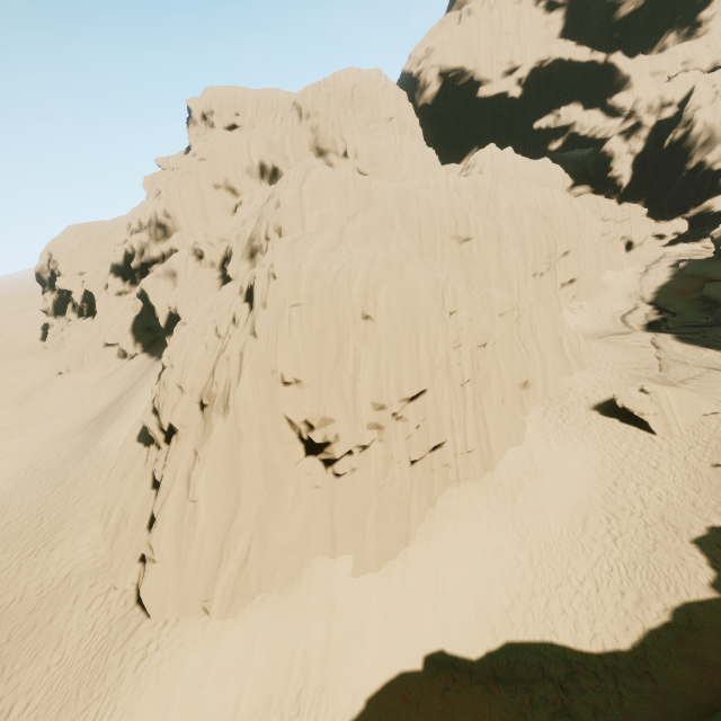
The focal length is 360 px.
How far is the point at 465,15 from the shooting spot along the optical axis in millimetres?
49312

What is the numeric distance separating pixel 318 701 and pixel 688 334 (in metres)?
31.8

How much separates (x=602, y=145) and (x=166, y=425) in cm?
5292

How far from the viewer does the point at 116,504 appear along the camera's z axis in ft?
54.4

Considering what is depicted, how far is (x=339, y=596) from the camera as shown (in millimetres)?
12094

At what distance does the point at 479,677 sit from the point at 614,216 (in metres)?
47.7

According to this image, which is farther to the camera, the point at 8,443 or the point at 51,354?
the point at 51,354

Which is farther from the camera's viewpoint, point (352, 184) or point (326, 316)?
point (352, 184)

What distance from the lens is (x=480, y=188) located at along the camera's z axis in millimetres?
30266

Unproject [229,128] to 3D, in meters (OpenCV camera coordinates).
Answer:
(-16.31, -28.78, 44.81)

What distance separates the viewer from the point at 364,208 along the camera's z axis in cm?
2469

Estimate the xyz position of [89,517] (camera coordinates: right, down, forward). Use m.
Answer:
(-12.45, 7.22, 16.56)

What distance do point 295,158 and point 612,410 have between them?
3702cm

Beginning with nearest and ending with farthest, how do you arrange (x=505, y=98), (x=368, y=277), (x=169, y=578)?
(x=169, y=578), (x=368, y=277), (x=505, y=98)

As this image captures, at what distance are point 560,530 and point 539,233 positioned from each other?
26095 mm

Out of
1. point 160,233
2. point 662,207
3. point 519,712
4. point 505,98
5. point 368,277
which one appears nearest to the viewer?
point 519,712

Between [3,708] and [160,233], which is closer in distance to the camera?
[3,708]

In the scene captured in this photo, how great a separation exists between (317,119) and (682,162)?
4018 cm

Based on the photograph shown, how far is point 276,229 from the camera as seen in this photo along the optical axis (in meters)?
20.0

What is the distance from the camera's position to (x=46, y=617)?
1277 centimetres

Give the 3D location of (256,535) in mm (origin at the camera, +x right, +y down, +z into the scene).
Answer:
(-3692, 6207, 12773)

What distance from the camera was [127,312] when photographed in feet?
133

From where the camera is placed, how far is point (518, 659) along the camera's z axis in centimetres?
1138
